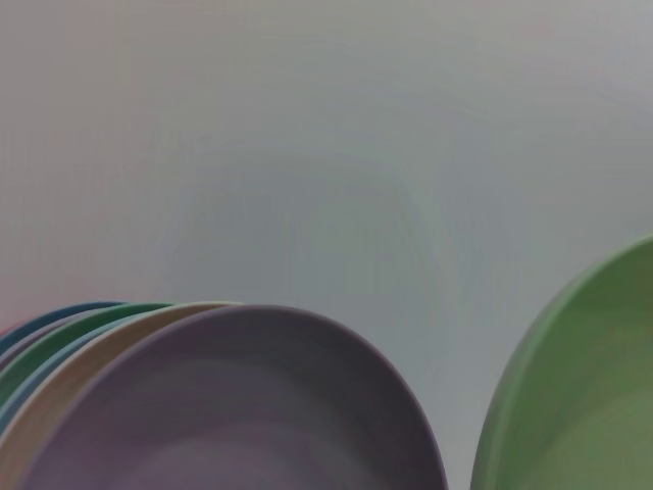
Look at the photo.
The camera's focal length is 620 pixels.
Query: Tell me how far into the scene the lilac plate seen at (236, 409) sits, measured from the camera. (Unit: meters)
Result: 0.261 m.
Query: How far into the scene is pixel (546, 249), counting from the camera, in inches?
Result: Its depth is about 20.7 in.
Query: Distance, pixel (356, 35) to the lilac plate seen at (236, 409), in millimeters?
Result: Straight line: 343 mm.
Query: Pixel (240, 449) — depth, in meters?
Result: I'd estimate 0.264 m.
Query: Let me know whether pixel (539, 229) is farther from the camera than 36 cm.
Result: yes
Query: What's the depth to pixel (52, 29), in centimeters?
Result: Roughly 43.8 cm from the viewpoint.
